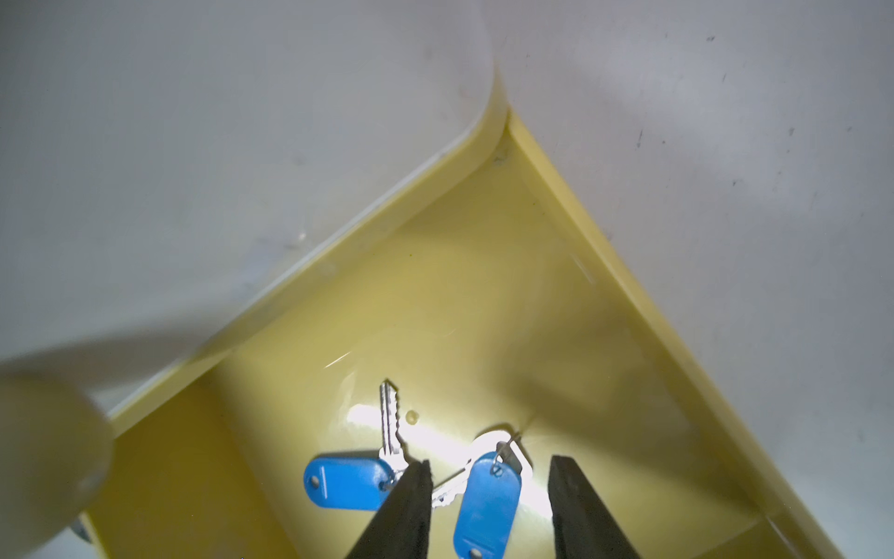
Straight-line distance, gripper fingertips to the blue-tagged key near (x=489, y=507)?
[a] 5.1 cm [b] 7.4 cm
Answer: [a] 5.1 cm
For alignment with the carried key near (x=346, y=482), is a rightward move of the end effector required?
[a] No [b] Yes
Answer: [a] No
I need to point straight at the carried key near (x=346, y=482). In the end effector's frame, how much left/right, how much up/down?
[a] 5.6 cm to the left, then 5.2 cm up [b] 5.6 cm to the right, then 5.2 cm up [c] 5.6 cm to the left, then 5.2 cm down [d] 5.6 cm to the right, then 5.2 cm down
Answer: [c] 5.6 cm to the left, then 5.2 cm down
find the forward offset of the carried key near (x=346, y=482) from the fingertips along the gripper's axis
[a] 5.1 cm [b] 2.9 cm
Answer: [b] 2.9 cm
